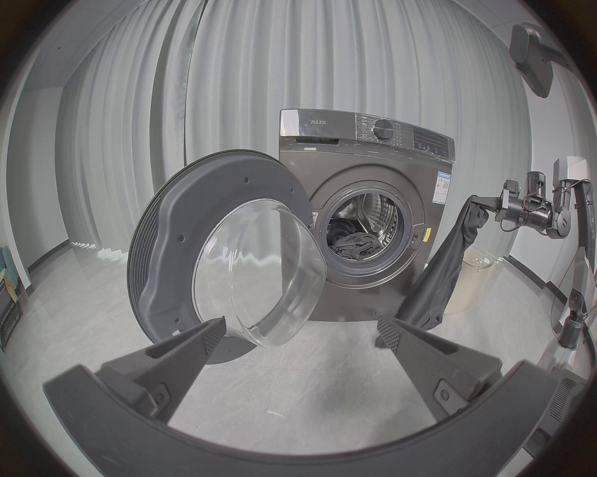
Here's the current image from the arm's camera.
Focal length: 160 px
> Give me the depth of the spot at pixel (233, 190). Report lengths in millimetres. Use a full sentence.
The z-distance from the camera to the spot at pixel (233, 190) is 226mm.
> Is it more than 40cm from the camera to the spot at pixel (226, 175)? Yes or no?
No.
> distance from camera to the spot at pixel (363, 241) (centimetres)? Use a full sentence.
In camera coordinates, the spot at pixel (363, 241) has a depth of 65.1cm.
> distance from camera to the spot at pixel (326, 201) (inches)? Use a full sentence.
Relative to the camera, the spot at pixel (326, 201) sits at a depth of 19.6in.
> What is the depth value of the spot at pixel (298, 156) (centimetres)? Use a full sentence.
Relative to the camera, the spot at pixel (298, 156) sits at a depth of 43.7cm.
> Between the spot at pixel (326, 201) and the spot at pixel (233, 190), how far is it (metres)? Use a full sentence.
The real-world distance between the spot at pixel (233, 190) and the spot at pixel (326, 201) is approximately 0.332m.
